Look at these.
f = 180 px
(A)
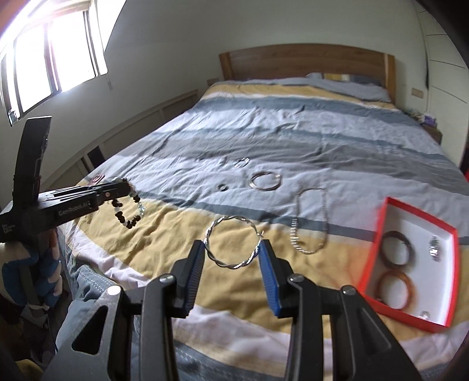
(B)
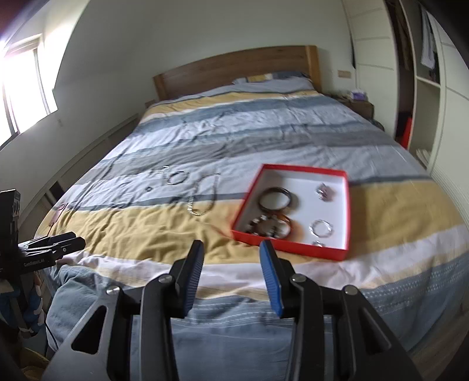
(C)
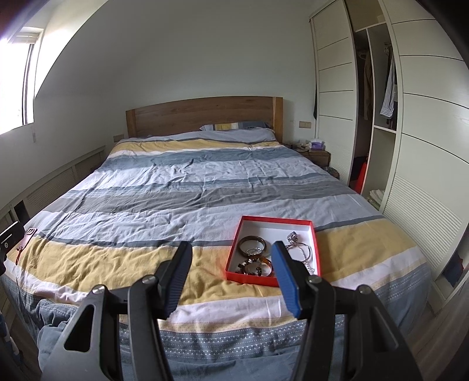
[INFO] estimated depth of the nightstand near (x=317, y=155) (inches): 71.2
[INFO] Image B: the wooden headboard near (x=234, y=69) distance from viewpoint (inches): 61.1
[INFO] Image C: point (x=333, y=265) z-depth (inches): 14.5
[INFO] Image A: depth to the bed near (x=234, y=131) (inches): 27.2
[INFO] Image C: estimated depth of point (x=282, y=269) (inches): 4.0
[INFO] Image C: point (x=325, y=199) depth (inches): 25.9
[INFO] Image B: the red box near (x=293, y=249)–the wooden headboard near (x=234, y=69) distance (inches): 75.7
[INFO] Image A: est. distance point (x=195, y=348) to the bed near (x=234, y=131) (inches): 27.4
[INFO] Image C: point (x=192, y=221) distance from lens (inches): 22.5
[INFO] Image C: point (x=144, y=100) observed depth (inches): 69.2
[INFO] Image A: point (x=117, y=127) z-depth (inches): 49.5
